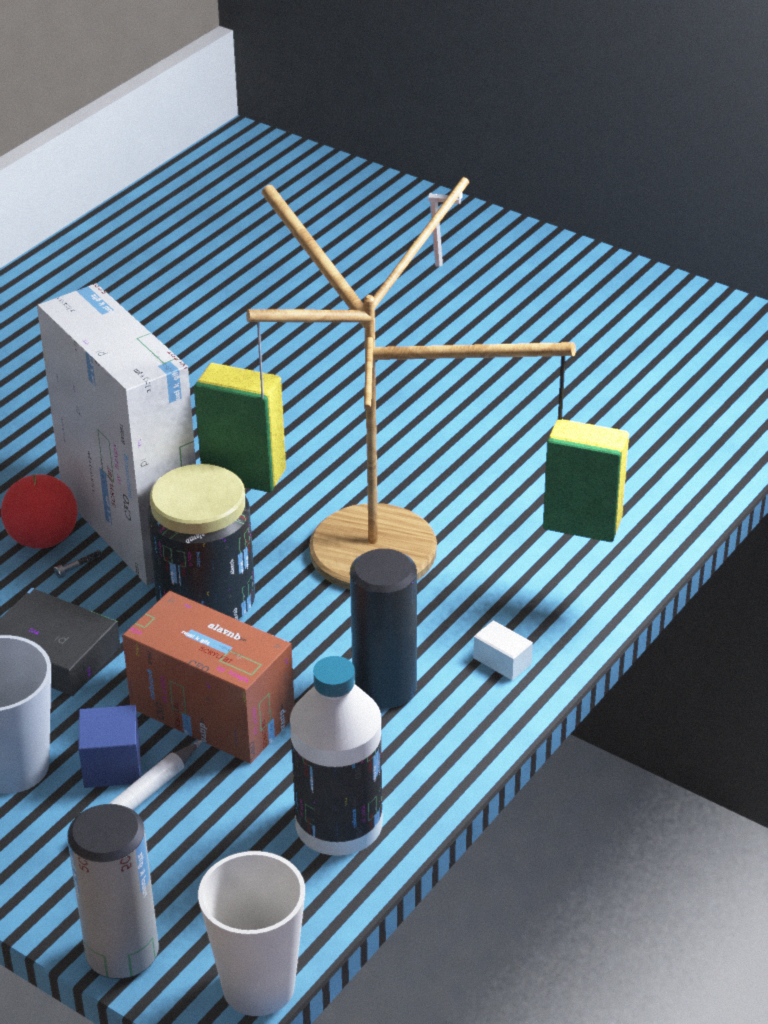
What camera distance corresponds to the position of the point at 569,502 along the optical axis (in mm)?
1728

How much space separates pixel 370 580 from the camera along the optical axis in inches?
64.79

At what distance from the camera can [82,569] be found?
1865 mm

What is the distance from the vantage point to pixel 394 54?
2309 mm

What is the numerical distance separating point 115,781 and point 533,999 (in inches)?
36.34

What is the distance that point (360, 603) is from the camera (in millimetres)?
1657

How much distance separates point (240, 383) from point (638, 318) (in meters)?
0.57

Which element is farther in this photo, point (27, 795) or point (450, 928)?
point (450, 928)

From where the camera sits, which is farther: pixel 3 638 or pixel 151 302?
pixel 151 302

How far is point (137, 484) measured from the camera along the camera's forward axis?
5.823 ft

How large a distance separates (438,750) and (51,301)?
1.686 feet

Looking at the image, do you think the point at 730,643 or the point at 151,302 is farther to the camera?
the point at 730,643

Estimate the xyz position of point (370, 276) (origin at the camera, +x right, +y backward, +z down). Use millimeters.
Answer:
(-14, -2229, -249)

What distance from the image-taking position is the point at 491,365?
210.0 cm

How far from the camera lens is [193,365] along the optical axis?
210.5 centimetres

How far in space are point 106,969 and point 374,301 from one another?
1.874ft

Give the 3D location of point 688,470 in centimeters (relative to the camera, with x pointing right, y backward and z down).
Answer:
(28.5, -196.6, -3.9)
